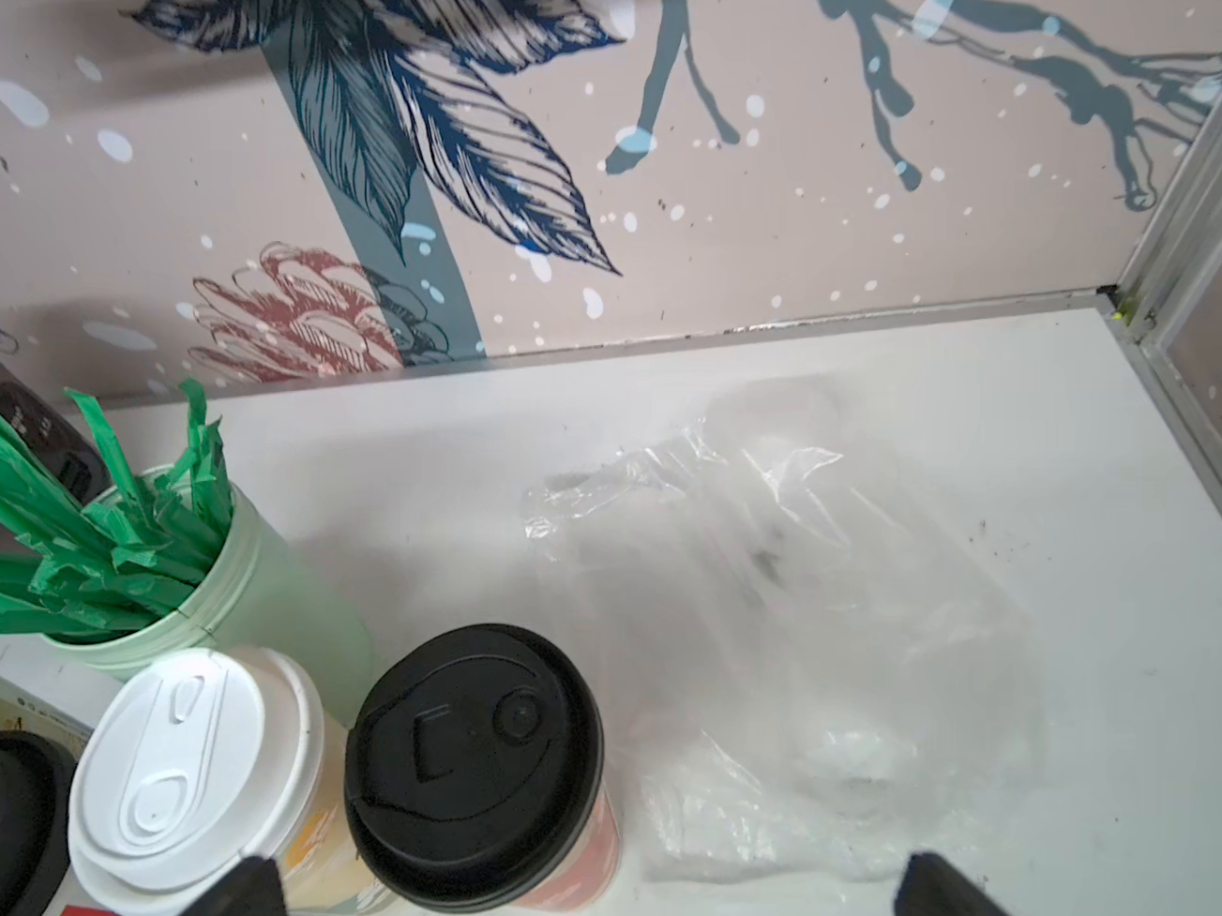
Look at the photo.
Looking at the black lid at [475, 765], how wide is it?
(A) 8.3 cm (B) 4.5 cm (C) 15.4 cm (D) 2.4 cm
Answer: A
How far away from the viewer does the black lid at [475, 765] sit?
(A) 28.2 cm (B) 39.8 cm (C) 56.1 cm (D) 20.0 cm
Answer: D
